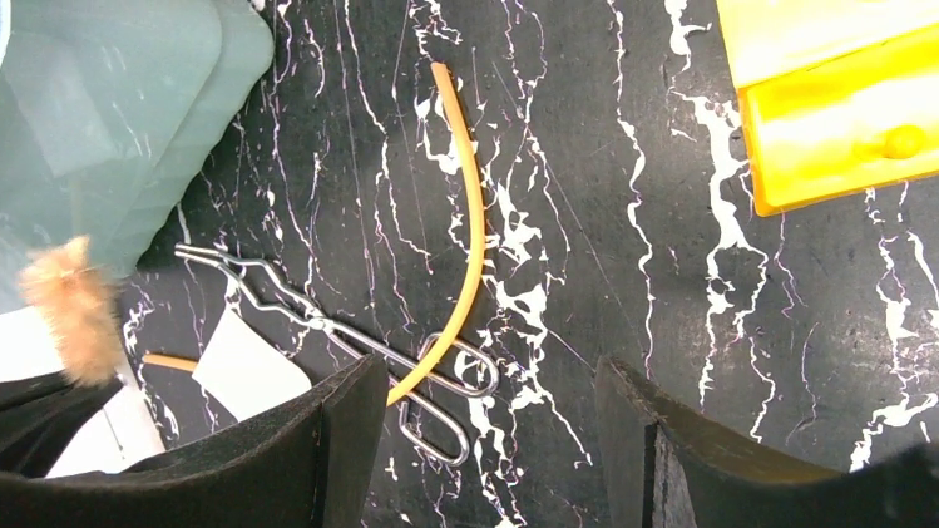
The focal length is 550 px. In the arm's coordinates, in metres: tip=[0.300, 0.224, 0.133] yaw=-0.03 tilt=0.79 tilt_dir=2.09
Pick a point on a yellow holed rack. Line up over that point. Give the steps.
Yellow holed rack: pixel (889, 84)
Going straight down, the gripper lands at: (615, 290)
Error right in the image ≈ 0.096 m
Error up in the image ≈ 0.082 m
Image right, in the arm's axes = (cos(yaw), sin(yaw)) = (cos(-0.03), sin(-0.03)) = (1.000, -0.030)
Image up, in the arm's axes = (-sin(yaw), cos(yaw)) = (0.030, 1.000)
Move = error right × image right + error up × image up = 0.096 × (1.000, -0.030) + 0.082 × (0.030, 1.000) = (0.098, 0.079) m
New position = tip + move = (0.300, 0.224) + (0.098, 0.079) = (0.398, 0.303) m
Distance to move = √(0.098² + 0.079²) = 0.126 m
Lined up before moving (within 0.02 m)? 0.126 ≥ 0.02, so no
